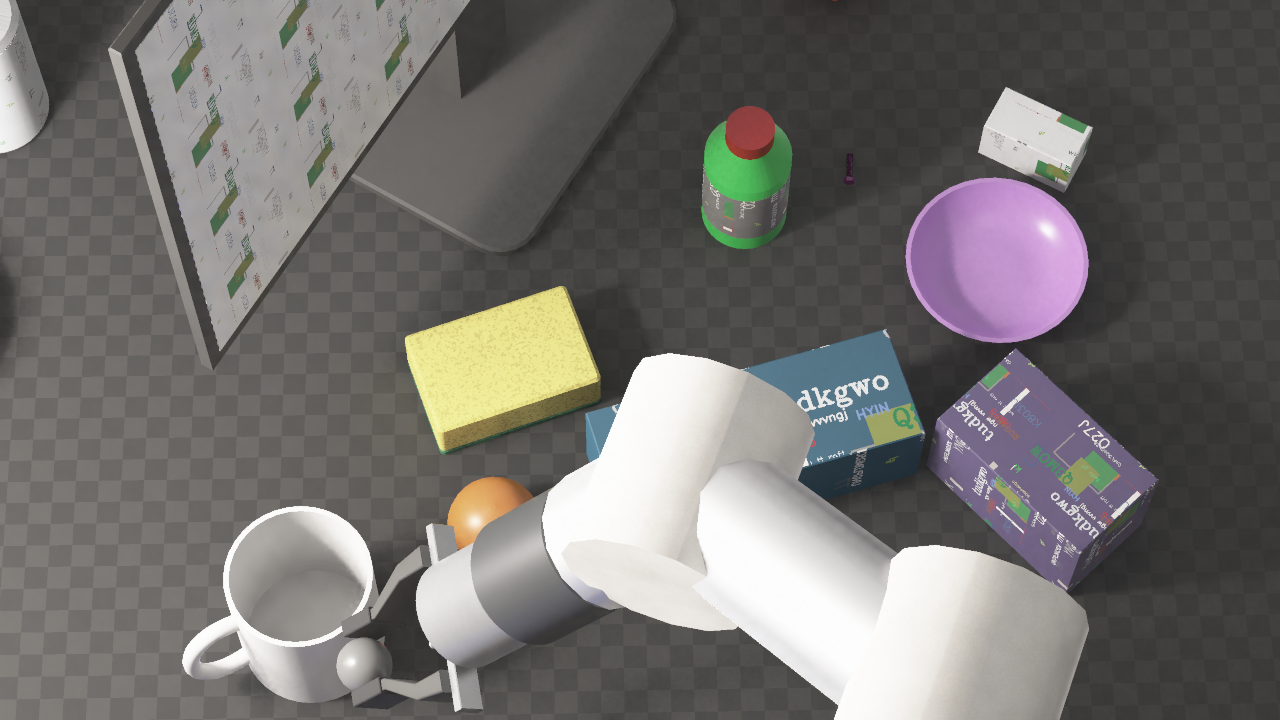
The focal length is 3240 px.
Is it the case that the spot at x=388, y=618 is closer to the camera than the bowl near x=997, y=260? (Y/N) Y
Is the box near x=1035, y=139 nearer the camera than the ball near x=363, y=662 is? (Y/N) N
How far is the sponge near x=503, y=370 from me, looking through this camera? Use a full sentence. Measured from the camera, the sponge near x=503, y=370 is 1.97 meters away.
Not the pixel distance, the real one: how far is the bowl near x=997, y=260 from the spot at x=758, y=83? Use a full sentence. The estimated distance from the spot at x=758, y=83 to the bowl near x=997, y=260 is 0.20 meters.
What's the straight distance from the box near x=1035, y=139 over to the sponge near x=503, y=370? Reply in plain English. Straight-line distance, the box near x=1035, y=139 to the sponge near x=503, y=370: 0.37 meters.
